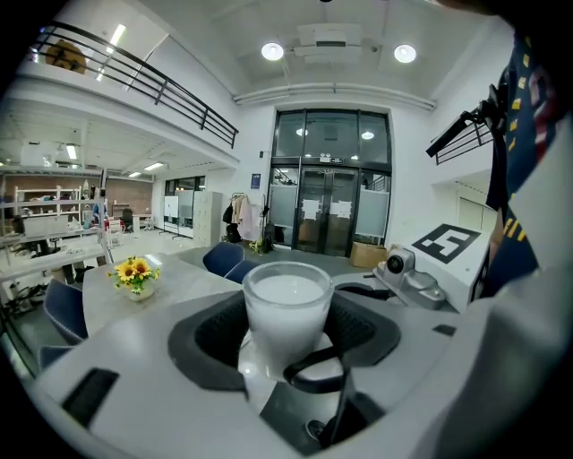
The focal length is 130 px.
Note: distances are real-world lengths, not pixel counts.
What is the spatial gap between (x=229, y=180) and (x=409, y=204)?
5251mm

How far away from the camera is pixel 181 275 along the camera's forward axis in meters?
0.641

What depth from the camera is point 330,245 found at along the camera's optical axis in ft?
12.203

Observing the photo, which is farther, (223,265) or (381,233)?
(381,233)

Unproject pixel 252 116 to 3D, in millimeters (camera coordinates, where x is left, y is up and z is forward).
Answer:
(1106, 3663, 3681)

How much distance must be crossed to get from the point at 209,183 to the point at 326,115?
4.545 m

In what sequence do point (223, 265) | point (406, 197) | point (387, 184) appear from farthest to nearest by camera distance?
point (387, 184) → point (406, 197) → point (223, 265)

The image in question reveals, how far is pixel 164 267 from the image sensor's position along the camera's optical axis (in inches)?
26.52

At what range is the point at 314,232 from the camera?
12.516 ft

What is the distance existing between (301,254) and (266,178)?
7.794 ft

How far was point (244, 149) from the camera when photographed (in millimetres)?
3838

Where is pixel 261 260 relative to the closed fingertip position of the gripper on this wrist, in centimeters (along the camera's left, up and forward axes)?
(57.5, -73.6, 294.2)

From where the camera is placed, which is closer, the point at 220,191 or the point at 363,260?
the point at 363,260

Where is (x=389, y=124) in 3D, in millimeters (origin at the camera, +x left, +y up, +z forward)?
(-3065, 3032, 2828)

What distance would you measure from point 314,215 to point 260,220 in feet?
4.938

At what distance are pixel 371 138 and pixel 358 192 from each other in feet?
5.778

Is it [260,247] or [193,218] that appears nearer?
[260,247]

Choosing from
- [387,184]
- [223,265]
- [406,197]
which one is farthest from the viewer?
[387,184]

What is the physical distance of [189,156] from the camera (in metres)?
3.107

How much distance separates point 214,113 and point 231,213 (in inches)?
111.46

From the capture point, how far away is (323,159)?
3.491m

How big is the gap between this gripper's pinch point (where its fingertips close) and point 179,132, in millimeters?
3384

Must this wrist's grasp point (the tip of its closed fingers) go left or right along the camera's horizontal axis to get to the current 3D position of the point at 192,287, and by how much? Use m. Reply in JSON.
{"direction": "left", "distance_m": 0.482}

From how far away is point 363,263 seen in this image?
3.001m

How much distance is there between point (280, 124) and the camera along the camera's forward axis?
384.7cm

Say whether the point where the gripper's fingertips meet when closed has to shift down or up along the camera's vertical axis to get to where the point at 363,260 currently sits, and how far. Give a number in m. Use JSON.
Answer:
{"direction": "down", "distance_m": 0.781}

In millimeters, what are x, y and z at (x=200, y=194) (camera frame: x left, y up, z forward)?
(2778, 1015, 3871)
